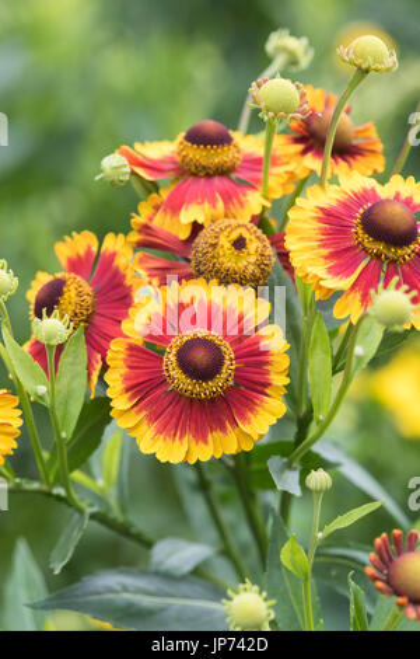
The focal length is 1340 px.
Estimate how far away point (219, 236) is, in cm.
35.2
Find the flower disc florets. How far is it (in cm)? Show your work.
Pixel: (233, 254)
Endpoints: (192, 247), (273, 261)
Apparent size = √((273 - 192)² + (261 - 247)²) = 82 px
Actual size ≈ 2.2 cm
Depth = focal length × actual size / apparent size = 1340 × 2.2 / 82 = 36.0 cm
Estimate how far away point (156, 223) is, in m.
0.369
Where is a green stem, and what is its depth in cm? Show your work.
Pixel: (104, 520)
Endpoints: (14, 481), (227, 585)
Apparent size = √((227 - 14)² + (585 - 481)²) = 237 px
Actual size ≈ 7.0 cm
Depth = focal length × actual size / apparent size = 1340 × 7.0 / 237 = 39.6 cm
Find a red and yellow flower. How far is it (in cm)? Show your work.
Pixel: (198, 372)
Endpoints: (132, 435), (268, 303)
Apparent size = √((268 - 132)² + (435 - 303)²) = 190 px
Actual size ≈ 4.8 cm
Depth = focal length × actual size / apparent size = 1340 × 4.8 / 190 = 33.9 cm
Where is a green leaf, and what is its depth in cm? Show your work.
Pixel: (144, 600)
Endpoints: (35, 602), (223, 607)
Apparent size = √((223 - 35)² + (607 - 602)²) = 188 px
Actual size ≈ 5.4 cm
Depth = focal length × actual size / apparent size = 1340 × 5.4 / 188 = 38.5 cm
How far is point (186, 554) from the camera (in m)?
0.401
